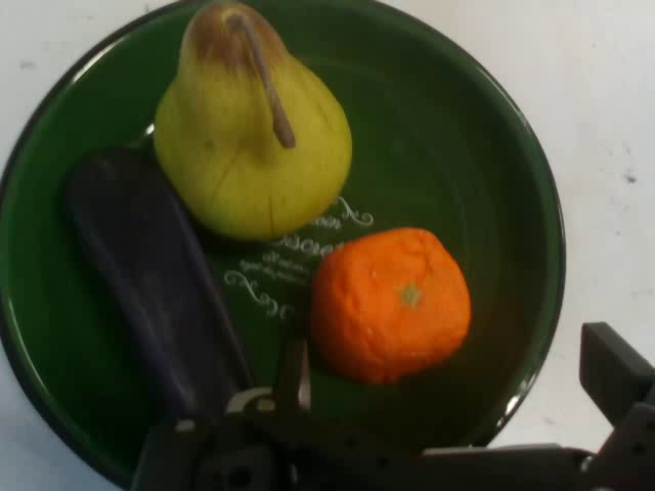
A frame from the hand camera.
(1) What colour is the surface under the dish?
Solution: The surface under the dish is white.
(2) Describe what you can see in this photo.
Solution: A pear, an aubergine and an orange citrus fruit lie in a round green dish with white writing on it. The dish is on a white surface with a few dark marks. Dark gripper parts show along the bottom and right edges.
(3) Find the depth of point (248, 217). Measure in mm.
Solution: 230
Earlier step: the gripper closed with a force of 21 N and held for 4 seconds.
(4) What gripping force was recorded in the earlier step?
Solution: 21 N
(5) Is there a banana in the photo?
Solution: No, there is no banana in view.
